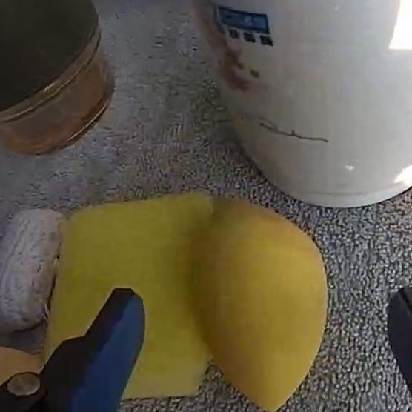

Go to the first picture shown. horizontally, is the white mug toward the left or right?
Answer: right
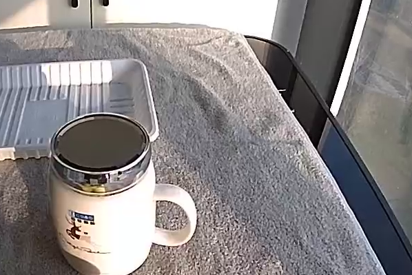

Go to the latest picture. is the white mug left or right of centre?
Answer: left
